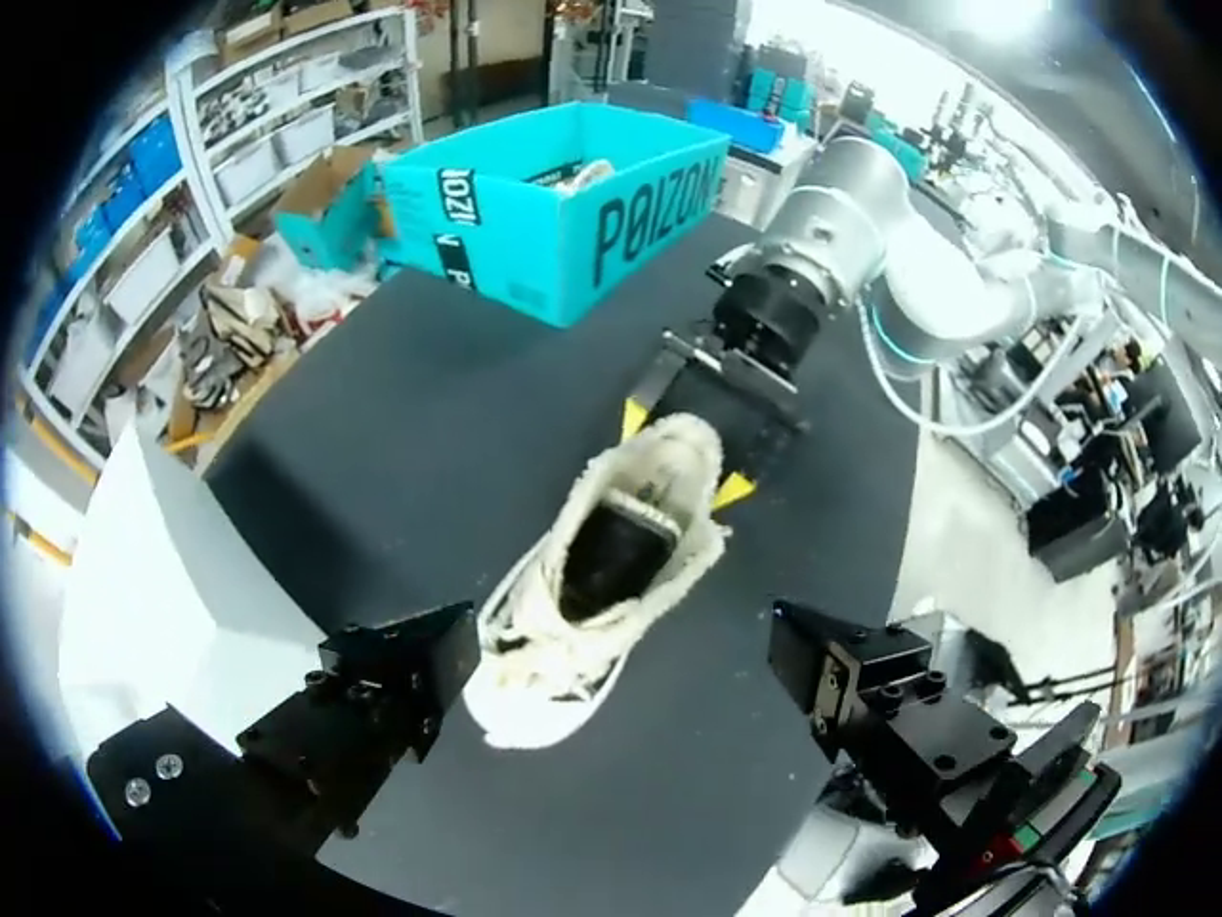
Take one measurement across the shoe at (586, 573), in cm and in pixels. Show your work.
Actual span ≈ 7.2 cm
Opposite edges: (542, 538), (649, 624)
Span in the image = √((649 − 542)² + (624 − 538)²) = 137 px
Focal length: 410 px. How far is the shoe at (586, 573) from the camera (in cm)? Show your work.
Depth = focal length × actual span ÷ span in the image = 410 × 7.2 ÷ 137 = 21.5 cm
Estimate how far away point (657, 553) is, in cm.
23.1
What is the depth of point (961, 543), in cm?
121.7
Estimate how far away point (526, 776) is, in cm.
21.5
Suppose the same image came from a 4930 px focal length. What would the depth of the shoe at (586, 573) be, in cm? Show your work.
Depth = focal length × actual span ÷ span in the image = 4930 × 7.2 ÷ 137 = 259.1 cm
